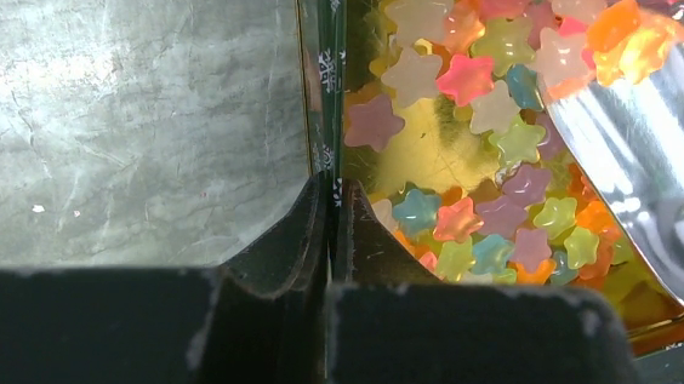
For the fingertips to be even with the shiny curved metal scoop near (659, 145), the arm must advance 3 centimetres.
The lateral correction needed for the shiny curved metal scoop is to the right.
